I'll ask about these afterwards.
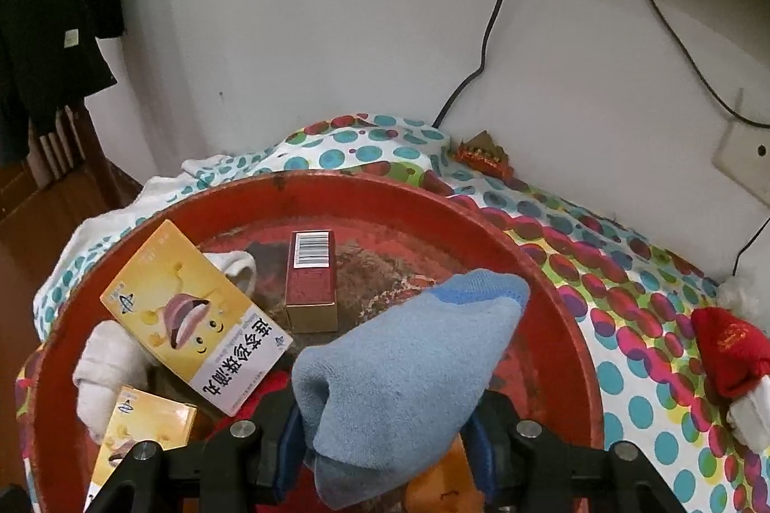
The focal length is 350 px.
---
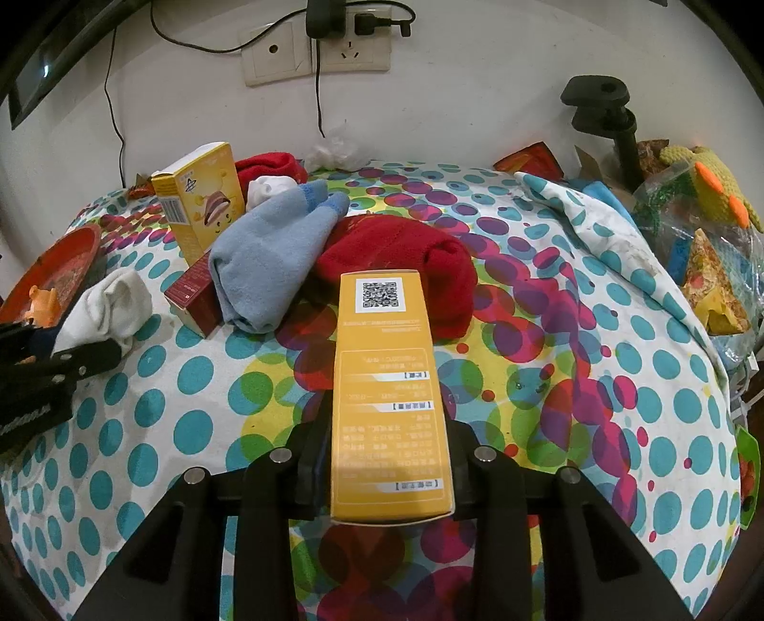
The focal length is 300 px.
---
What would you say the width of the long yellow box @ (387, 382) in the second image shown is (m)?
0.03
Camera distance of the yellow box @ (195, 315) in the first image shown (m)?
0.14
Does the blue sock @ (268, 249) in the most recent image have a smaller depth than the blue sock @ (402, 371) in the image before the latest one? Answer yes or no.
no
